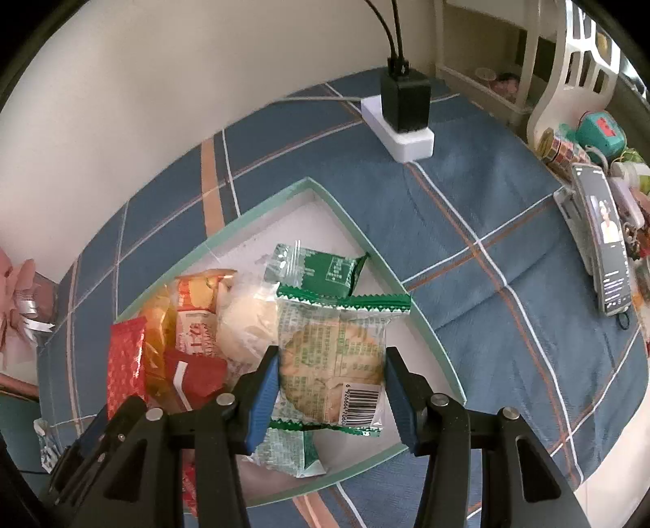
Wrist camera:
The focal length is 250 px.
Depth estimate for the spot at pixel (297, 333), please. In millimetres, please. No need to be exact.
113mm

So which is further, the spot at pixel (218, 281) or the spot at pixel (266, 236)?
The spot at pixel (266, 236)

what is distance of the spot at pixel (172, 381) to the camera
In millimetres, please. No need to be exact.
151mm

